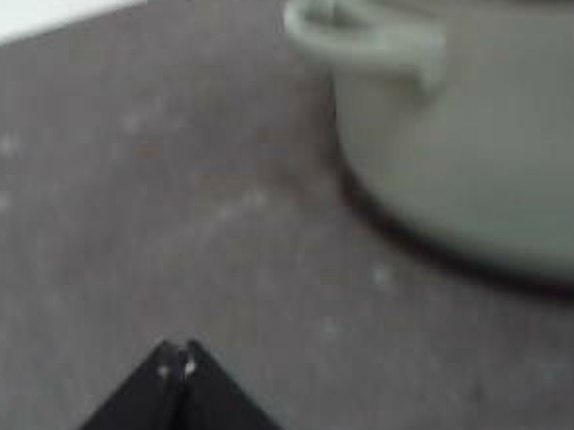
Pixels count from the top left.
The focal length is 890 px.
From the look of it, the pot at pixel 559,132 is 12.5 in from the camera.
The estimated depth of the spot at pixel 278,63 from the camera is 23.6 in.
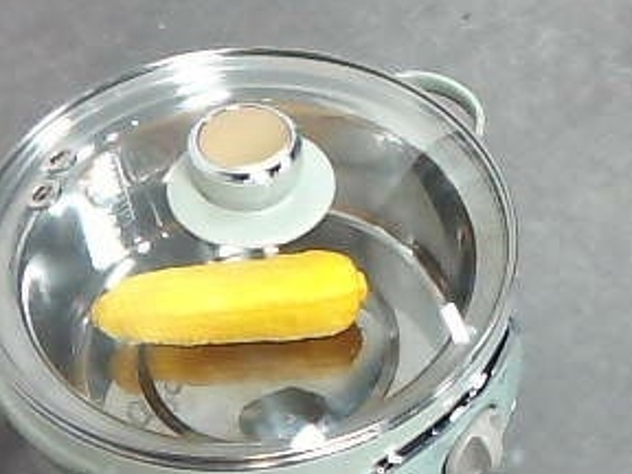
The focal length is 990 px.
From the look of it, the yellow-orange corn cob at pixel 231,299 is 19.2 in from the camera.
The estimated depth of the spot at pixel 292,18 from the camera is 30.7 in.
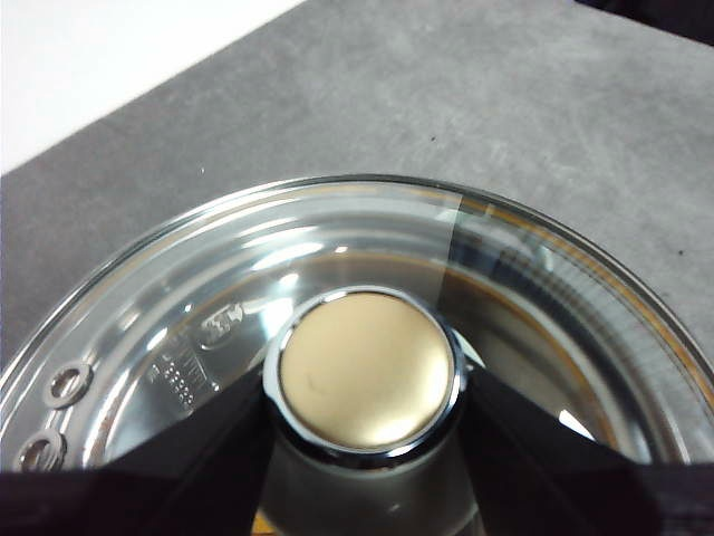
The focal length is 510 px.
From the look of it, the spot at pixel 81,38 is 18.5 in from the camera.
The estimated depth of the spot at pixel 594,283 from the camera is 7.0 in.
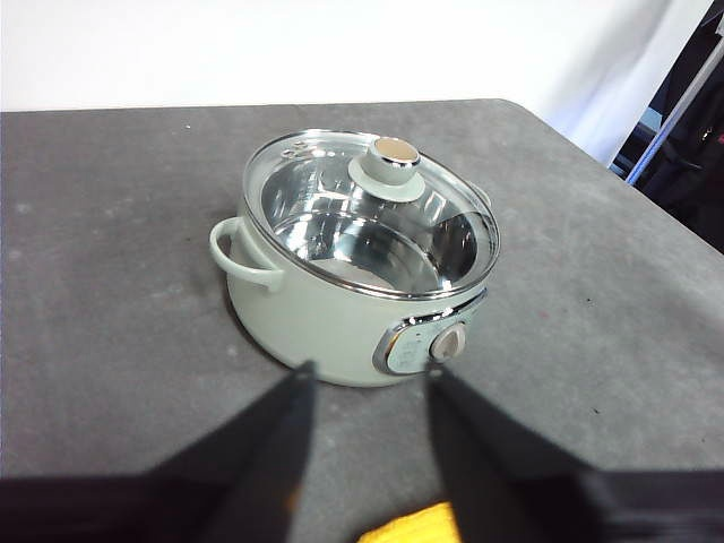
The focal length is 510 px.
From the look of it, the spot at pixel 369,420 is 18.1 in from the camera.
The estimated depth of the pot at pixel 341,317 from the camera is 15.6 in.
